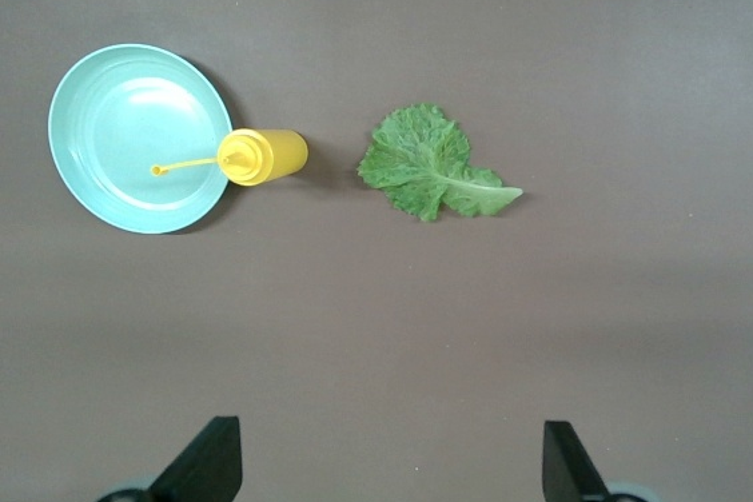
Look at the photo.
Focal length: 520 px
> the 3d offset from hand to the green lettuce leaf in hand frame
0.0 centimeters right / 10.5 centimeters up / 40.8 centimeters forward
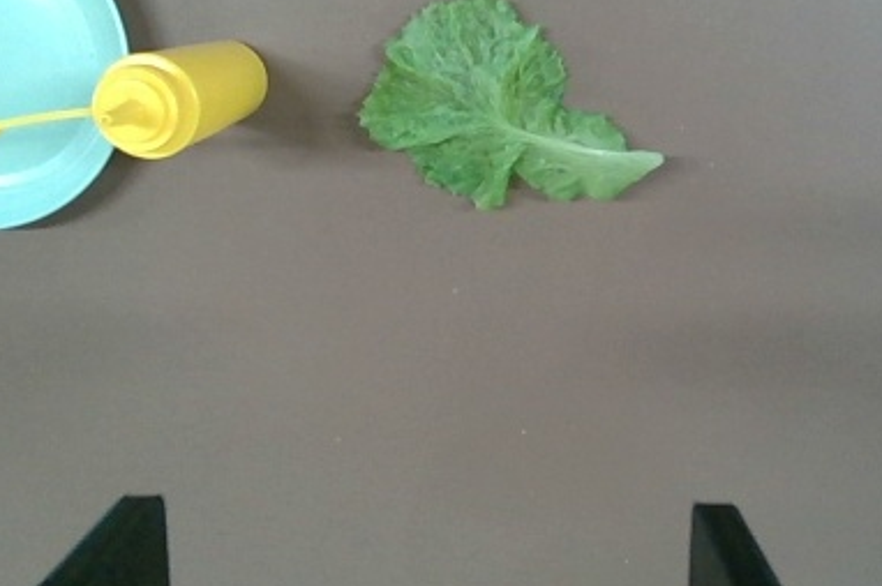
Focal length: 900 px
> the 3d offset from hand to the green lettuce leaf in hand frame
0.1 centimeters right / 8.4 centimeters up / 36.9 centimeters forward
